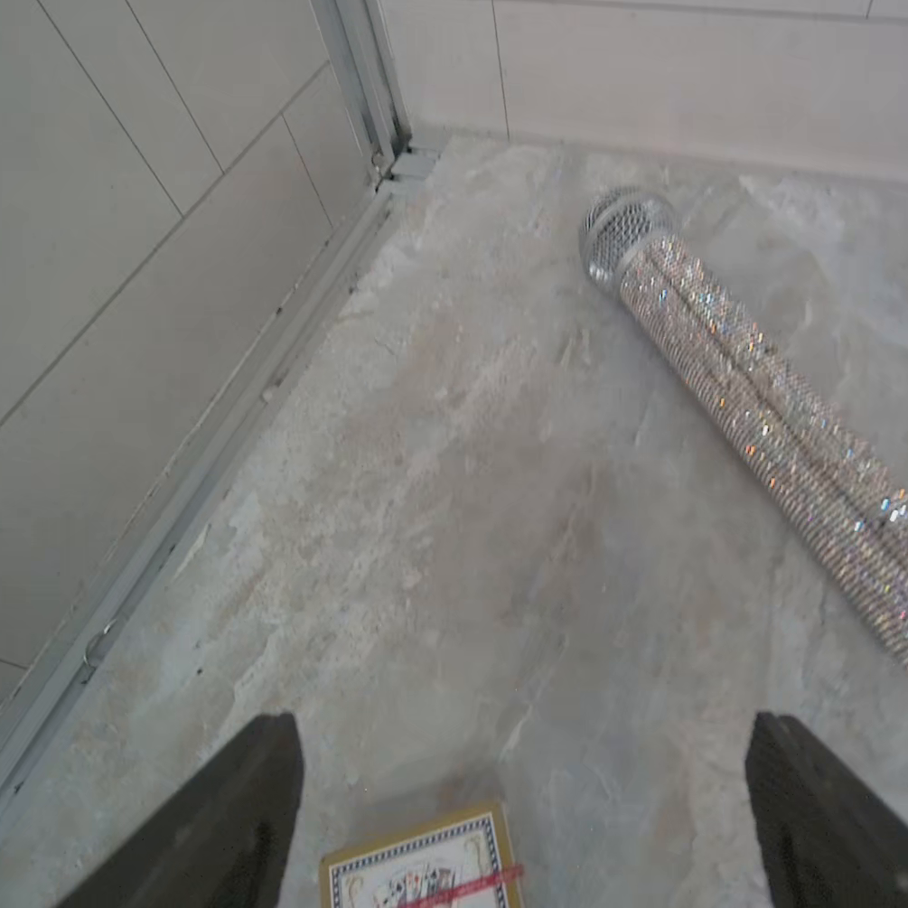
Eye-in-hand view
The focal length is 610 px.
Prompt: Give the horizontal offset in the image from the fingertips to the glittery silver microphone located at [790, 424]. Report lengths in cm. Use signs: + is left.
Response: -9.4

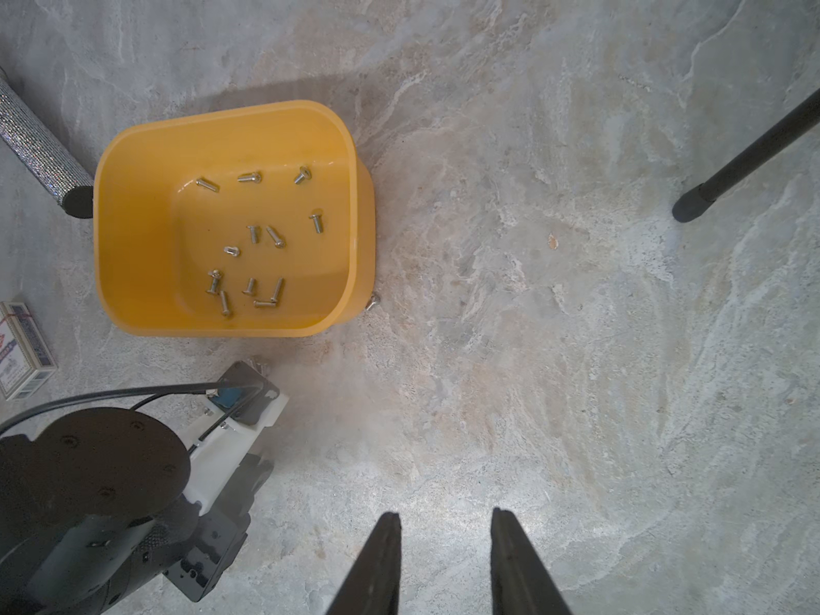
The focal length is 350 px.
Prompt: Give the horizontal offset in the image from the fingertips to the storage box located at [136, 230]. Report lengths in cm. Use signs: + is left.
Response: 29.8

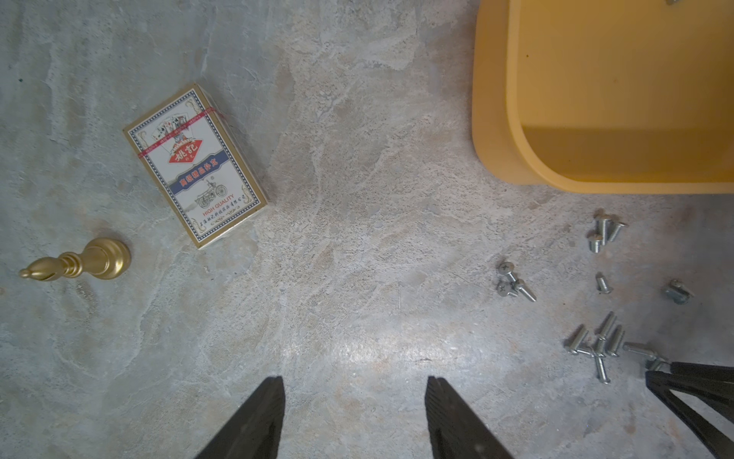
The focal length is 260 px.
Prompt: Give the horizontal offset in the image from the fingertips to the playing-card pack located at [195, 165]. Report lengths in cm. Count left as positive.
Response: 10.9

